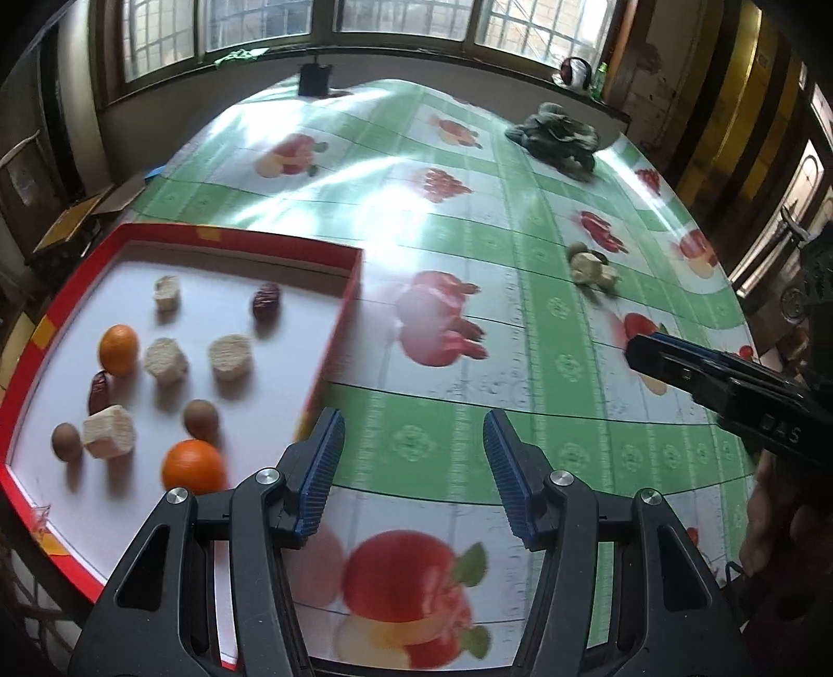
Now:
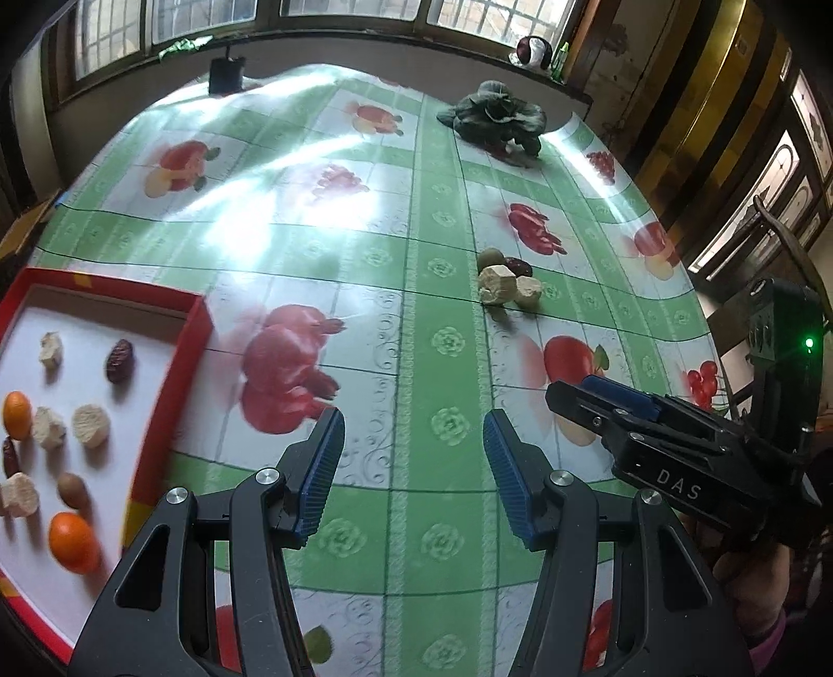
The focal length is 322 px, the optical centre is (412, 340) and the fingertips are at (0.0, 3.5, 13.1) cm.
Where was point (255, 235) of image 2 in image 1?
[383, 216]
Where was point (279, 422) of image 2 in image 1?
[438, 357]
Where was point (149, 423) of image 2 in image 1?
[327, 351]
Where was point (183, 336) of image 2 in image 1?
[350, 283]
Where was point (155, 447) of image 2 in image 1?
[325, 374]
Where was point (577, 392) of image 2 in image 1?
[663, 347]
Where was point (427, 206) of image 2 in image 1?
[519, 207]
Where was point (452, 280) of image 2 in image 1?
[551, 264]
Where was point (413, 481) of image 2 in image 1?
[548, 407]
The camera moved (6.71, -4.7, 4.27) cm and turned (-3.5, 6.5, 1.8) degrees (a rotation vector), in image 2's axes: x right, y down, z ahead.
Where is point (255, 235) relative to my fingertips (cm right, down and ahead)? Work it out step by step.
Match in image 1: (383, 216)
Lens distortion: too large to triangulate
Depth by eye ≈ 23.7 cm
Right of the camera ≈ -13.2 cm
Down from the camera ≈ -8.8 cm
From the fingertips = (right, down, depth) − fingertips = (-13.2, -8.8, 23.7) − (0.0, 3.5, 13.1) = (-13.2, -12.3, 10.6) cm
Is that point where the fingertips would close? no
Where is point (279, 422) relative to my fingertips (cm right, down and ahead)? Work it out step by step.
Match in image 1: (438, 357)
Lens distortion: too large to triangulate
Depth by eye ≈ 16.3 cm
Right of the camera ≈ -7.4 cm
Down from the camera ≈ 4.5 cm
From the fingertips = (right, down, depth) − fingertips = (-7.4, 4.5, 16.3) − (0.0, 3.5, 13.1) = (-7.4, 1.0, 3.2) cm
Is that point where the fingertips would close? no
